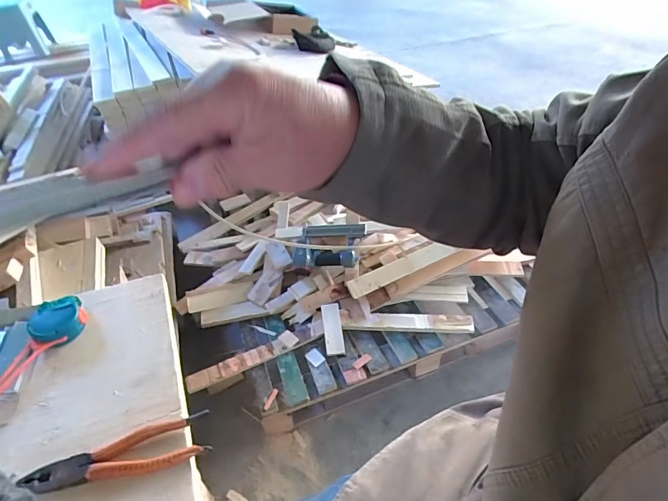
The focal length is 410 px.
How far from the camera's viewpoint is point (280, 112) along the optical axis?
21.9cm

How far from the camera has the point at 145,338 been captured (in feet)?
1.880

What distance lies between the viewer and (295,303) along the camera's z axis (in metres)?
1.206

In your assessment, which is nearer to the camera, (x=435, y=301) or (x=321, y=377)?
(x=321, y=377)

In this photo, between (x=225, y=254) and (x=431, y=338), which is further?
(x=225, y=254)

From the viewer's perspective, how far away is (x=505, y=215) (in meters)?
0.335

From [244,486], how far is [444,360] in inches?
25.36

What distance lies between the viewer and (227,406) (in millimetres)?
1124

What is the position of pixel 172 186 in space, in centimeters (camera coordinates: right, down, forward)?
(-9.2, -3.7, 23.2)

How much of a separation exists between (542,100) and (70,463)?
8.942ft

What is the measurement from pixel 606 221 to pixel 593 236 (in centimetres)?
1.1

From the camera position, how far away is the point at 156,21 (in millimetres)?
2288

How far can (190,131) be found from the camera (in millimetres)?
203

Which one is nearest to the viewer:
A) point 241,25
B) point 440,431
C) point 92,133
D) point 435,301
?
point 440,431

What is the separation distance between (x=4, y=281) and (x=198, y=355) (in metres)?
0.516

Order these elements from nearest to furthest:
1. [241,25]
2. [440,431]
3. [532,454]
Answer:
1. [532,454]
2. [440,431]
3. [241,25]

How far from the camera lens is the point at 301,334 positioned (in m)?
1.141

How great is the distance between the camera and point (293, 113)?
0.727 ft

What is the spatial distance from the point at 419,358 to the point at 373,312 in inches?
7.05

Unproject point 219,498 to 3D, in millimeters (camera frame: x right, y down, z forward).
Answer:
(-268, 582, 957)

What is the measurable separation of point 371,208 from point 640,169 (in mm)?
163

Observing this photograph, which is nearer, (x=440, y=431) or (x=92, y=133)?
(x=440, y=431)

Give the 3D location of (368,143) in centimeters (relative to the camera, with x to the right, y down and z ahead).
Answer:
(2.1, -6.5, 24.8)
